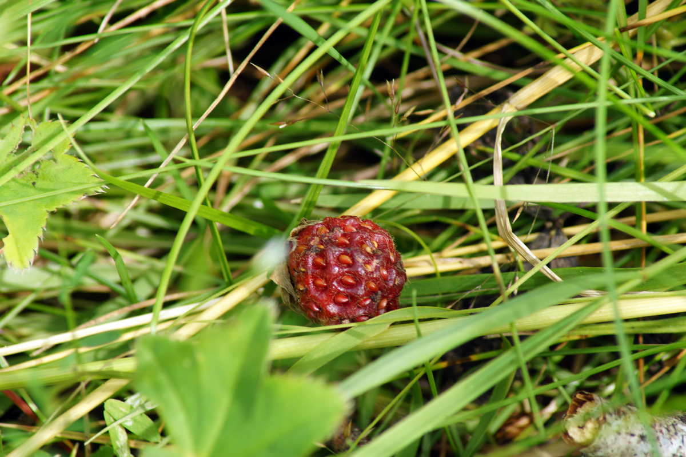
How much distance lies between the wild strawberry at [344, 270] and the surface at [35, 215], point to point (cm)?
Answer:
4.2 centimetres
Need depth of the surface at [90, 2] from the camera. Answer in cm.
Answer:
8.7 centimetres
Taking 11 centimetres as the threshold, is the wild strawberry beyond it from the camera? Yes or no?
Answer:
no
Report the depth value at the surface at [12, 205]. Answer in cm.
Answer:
6.8 centimetres
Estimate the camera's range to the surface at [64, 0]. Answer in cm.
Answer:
8.6 centimetres
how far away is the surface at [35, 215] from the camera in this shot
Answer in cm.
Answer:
6.8 centimetres
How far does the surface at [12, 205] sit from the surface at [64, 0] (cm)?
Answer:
4.0 centimetres
